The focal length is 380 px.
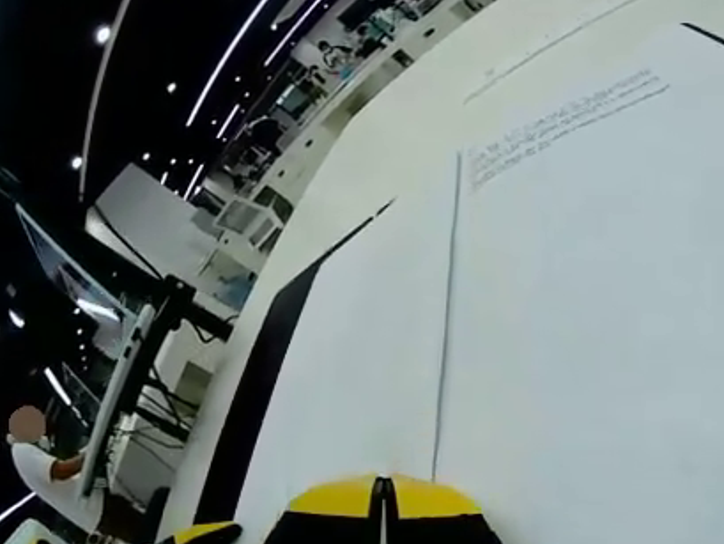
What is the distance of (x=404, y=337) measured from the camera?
172mm

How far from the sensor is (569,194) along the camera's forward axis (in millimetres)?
134

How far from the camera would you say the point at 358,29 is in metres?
4.726

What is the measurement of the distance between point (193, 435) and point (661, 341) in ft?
1.631

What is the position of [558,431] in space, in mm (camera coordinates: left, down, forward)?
(-52, 41, 82)

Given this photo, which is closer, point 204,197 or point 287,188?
point 287,188

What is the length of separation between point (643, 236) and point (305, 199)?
67.0cm

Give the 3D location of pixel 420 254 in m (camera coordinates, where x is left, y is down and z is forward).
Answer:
(-0.032, -0.010, 0.206)

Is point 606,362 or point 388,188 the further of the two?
point 388,188

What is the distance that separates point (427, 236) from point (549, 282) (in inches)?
4.00

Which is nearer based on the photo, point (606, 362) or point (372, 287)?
point (606, 362)

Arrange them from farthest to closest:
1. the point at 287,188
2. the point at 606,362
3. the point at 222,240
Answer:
the point at 222,240 > the point at 287,188 > the point at 606,362

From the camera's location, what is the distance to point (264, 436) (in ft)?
0.786

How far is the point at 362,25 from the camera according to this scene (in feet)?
15.347

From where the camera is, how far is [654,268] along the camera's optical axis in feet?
0.278

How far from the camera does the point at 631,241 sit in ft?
0.317

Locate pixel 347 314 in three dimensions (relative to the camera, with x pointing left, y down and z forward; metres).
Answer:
(0.009, 0.027, 0.241)

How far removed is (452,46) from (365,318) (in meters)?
0.633

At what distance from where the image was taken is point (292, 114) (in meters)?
5.403

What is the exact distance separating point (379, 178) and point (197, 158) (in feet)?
19.463

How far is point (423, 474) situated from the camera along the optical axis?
0.110 meters

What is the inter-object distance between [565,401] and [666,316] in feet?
0.122

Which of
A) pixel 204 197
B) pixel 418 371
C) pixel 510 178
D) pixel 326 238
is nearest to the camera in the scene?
pixel 418 371
